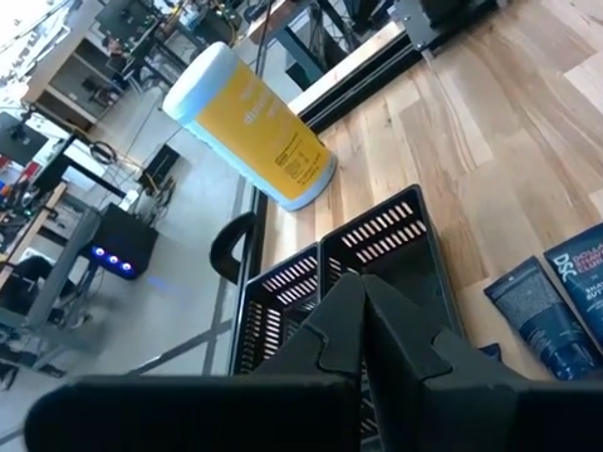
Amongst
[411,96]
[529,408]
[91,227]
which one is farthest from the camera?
[91,227]

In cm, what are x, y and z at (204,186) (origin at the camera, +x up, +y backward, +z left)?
(35.9, -375.4, 87.7)

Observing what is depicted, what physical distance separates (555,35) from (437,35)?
16.2cm

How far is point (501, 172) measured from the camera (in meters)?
0.36

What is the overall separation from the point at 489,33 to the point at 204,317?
7.465 ft

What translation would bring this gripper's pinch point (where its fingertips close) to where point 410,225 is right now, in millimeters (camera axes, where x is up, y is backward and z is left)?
(21, -266, -85)

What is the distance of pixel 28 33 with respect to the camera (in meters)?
4.61

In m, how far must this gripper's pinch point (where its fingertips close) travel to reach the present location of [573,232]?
0.26

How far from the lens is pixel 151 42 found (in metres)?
4.97

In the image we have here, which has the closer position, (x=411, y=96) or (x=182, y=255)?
(x=411, y=96)

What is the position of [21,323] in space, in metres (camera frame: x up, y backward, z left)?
(-0.733, -3.152, 2.100)

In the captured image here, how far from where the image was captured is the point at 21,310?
3.28 meters

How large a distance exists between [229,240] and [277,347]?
216mm

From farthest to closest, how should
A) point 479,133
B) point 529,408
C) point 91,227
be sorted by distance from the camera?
point 91,227, point 479,133, point 529,408

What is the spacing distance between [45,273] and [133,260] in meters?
0.70

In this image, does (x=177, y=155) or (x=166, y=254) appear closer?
(x=166, y=254)

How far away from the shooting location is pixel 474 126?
420 millimetres

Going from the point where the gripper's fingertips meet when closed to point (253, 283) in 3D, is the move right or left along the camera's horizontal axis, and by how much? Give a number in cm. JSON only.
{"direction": "left", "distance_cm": 6.9}

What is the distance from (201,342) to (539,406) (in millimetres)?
2452

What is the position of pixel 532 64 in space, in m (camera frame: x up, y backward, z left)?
(0.168, -0.408, -0.240)

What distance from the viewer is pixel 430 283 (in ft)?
1.15

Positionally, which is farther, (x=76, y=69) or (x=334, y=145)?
(x=76, y=69)

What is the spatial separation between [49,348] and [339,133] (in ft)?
12.83

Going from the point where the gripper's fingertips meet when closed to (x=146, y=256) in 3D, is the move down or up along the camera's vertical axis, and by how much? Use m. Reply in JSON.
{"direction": "down", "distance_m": 0.252}

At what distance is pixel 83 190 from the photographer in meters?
4.20

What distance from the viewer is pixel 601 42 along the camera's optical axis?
0.36 meters

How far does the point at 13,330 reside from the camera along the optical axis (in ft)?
11.13
